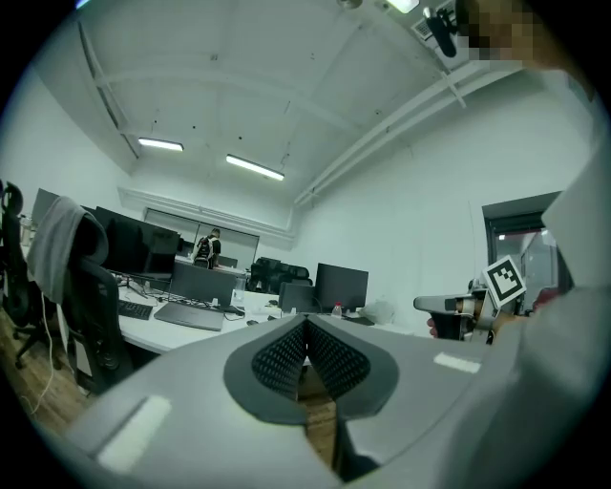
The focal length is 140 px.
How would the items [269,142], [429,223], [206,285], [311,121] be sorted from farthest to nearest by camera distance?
1. [269,142]
2. [311,121]
3. [429,223]
4. [206,285]

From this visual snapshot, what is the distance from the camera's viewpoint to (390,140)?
1685 millimetres

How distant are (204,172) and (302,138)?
294.4cm

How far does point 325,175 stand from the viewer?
8.049 ft

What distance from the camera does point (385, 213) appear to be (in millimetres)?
1633

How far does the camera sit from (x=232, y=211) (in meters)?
3.676

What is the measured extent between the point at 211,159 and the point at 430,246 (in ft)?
15.315

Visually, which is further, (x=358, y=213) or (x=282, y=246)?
(x=282, y=246)

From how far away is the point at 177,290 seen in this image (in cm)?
79.7

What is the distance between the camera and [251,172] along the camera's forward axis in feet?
11.589

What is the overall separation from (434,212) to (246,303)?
1916 mm

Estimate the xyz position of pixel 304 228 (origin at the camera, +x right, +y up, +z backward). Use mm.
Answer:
(-17, 414, -3877)

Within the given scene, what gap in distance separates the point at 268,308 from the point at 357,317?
2.686ft

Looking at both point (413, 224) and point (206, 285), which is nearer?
point (206, 285)

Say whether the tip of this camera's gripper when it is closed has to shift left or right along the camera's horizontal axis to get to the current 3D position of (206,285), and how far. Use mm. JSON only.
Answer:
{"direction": "left", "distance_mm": 708}

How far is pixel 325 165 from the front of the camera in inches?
118.01

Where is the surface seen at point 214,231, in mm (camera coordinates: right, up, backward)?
(-1972, 270, -2840)

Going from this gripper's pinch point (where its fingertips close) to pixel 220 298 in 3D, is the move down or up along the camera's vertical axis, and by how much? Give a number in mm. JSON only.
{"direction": "down", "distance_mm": 345}

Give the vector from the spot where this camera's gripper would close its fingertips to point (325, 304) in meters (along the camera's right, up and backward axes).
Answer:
(0.159, -0.441, -1.012)

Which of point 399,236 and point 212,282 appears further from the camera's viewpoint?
point 399,236

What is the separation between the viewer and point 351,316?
4.144ft

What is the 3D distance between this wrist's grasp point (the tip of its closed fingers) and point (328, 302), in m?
1.134

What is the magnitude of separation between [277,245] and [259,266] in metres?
1.275

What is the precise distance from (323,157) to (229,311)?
3.119m

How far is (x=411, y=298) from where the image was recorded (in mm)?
1109

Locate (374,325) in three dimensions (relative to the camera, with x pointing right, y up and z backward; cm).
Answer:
(60.4, -70.3, -107.6)

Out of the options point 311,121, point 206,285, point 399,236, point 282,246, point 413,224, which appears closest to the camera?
point 206,285
